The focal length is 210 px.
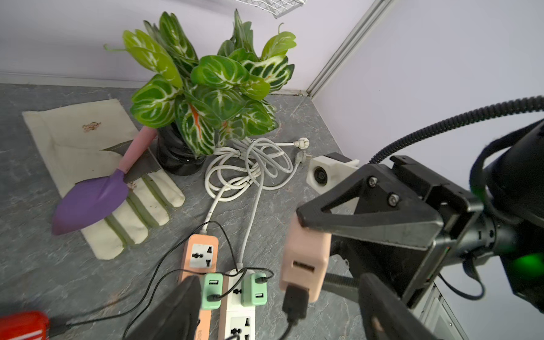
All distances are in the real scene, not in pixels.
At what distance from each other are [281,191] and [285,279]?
39.7cm

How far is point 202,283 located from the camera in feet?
0.935

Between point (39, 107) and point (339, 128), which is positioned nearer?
point (39, 107)

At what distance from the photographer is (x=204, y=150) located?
21.3 cm

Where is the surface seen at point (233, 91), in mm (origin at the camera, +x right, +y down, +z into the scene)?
(-41, -80, 226)

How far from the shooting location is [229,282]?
33.3 cm

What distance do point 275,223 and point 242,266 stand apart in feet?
0.396

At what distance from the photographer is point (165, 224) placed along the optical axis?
13.95 inches

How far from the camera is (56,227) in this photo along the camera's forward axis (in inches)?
10.92

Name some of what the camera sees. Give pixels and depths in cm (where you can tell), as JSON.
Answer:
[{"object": "purple trowel", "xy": [91, 202], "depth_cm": 31.2}, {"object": "coiled white cord", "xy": [250, 167]}, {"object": "black USB plug", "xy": [295, 302], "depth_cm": 10.9}]

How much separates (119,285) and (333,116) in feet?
2.485

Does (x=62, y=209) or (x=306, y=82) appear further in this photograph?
(x=306, y=82)

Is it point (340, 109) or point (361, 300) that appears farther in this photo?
point (340, 109)

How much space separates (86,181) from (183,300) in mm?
347

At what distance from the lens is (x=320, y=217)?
11.2cm

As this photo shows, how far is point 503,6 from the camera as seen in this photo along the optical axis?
0.447 meters

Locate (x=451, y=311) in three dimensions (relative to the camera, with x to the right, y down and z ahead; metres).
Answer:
(0.559, 0.413, 0.631)

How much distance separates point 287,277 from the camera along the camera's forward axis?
114mm
